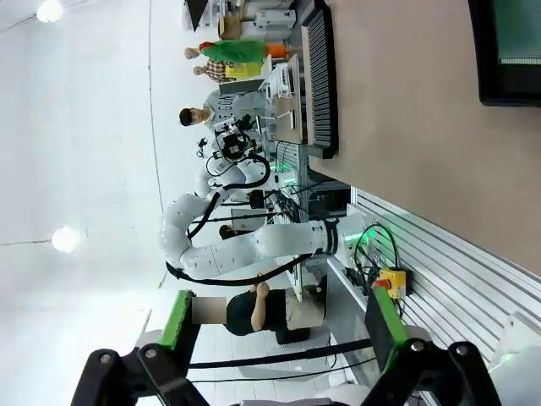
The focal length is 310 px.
The distance from the camera to the tray at (494, 59) comes out to 25 centimeters.
The estimated depth of the spot at pixel (500, 293) from the camera is 43 centimeters.
From the camera's viewpoint, the closer of the spot at pixel (347, 297) and the spot at pixel (151, 307) is the spot at pixel (347, 297).
A string stretched from the spot at pixel (151, 307) to the tray at (494, 59) would measure 459 centimeters.
Given the spot at pixel (328, 317) and the spot at pixel (395, 41), the farther one from the lens is the spot at pixel (328, 317).
The z-distance from the camera to the spot at pixel (221, 48) is 337 centimeters.
A straight line from the spot at pixel (160, 115) to the spot at pixel (221, 48) would be 185 centimeters long.
